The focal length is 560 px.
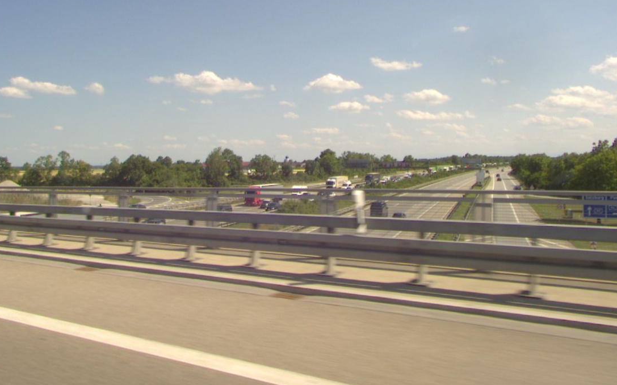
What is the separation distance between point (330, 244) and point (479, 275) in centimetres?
208

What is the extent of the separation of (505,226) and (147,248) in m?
6.72

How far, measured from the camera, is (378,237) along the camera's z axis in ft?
29.0

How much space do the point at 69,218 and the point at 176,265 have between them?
4.89 metres

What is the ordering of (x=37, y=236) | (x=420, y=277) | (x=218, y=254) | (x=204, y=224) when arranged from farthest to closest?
(x=37, y=236)
(x=204, y=224)
(x=218, y=254)
(x=420, y=277)

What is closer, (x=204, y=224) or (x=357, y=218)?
(x=357, y=218)

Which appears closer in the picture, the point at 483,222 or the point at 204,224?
the point at 483,222

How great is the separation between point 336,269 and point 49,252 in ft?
18.9

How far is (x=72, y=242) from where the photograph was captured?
38.0 feet

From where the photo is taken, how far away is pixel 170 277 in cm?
845

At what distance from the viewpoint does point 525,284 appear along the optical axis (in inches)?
292

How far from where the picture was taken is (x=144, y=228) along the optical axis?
31.1ft

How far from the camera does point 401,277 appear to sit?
7896 millimetres

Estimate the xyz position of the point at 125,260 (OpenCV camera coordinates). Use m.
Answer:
(-3.19, 1.14, 9.50)

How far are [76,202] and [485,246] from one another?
923 cm

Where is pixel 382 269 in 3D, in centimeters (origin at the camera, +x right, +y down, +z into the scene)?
(108, 109, 847)

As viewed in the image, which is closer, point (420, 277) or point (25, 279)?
point (420, 277)

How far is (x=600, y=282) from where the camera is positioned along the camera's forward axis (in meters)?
6.33

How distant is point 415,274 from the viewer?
8015 mm

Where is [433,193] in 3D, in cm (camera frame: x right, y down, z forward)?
(182, 0, 838)

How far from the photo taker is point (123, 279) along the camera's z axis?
8251 mm

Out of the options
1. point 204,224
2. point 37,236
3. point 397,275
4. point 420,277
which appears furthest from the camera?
point 37,236

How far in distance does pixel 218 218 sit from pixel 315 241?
76.3 inches
